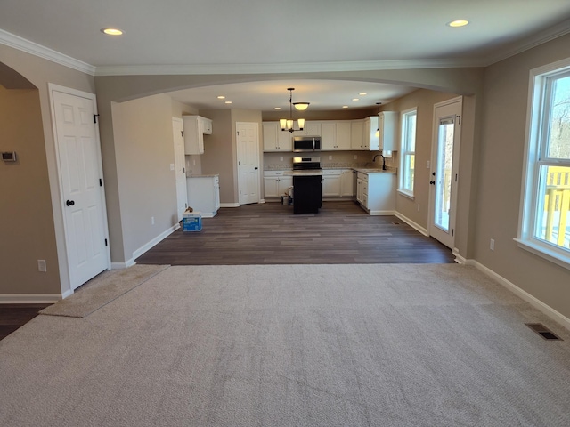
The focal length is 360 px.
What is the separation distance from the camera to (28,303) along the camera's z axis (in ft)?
12.0

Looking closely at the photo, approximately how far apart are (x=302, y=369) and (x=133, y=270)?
291 cm

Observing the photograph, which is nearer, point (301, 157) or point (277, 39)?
point (277, 39)

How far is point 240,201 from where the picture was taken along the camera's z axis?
936cm

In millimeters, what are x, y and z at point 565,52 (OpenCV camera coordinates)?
(2298, -1322, 2945)

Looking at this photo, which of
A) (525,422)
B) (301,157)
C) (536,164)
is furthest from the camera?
(301,157)

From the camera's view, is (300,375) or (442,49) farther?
(442,49)

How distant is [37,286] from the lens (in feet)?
12.1

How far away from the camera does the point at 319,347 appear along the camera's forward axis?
272 cm

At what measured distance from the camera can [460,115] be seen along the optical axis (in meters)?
4.64

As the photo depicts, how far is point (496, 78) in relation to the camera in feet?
13.0

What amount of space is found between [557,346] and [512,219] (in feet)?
4.65

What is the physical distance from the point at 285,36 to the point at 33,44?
226 centimetres

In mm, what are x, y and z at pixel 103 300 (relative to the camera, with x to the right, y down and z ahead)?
(-1827, 875, 3631)

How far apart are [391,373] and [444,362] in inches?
16.4

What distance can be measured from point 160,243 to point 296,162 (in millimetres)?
5161

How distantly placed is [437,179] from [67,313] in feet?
16.9

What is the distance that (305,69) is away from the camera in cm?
421

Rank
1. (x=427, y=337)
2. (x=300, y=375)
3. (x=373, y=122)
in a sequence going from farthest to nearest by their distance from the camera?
(x=373, y=122)
(x=427, y=337)
(x=300, y=375)

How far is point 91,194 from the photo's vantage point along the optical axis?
13.8 ft

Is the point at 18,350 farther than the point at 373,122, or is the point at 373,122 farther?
the point at 373,122

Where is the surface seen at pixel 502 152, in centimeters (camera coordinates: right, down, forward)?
(232, -65, 384)

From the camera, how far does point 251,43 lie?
3.35 m
